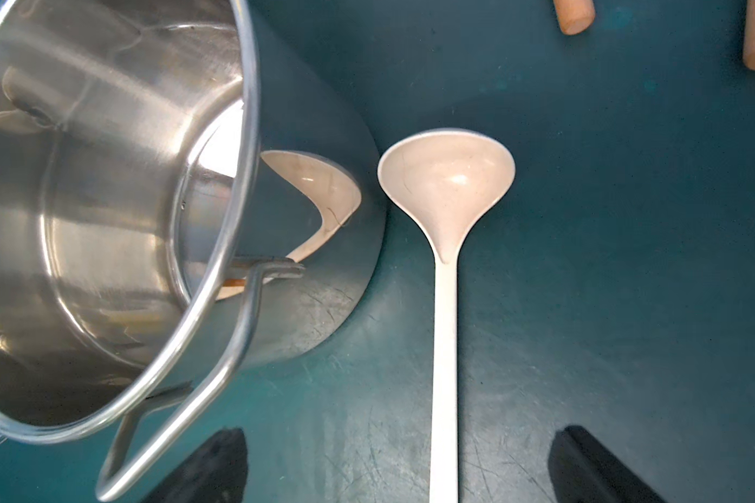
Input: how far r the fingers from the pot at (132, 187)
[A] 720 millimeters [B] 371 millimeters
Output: [B]
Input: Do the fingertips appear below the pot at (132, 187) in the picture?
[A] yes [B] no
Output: [A]
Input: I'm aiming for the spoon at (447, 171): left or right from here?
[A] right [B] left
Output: [A]
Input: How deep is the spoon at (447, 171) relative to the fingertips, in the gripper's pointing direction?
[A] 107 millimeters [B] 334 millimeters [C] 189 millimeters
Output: [C]
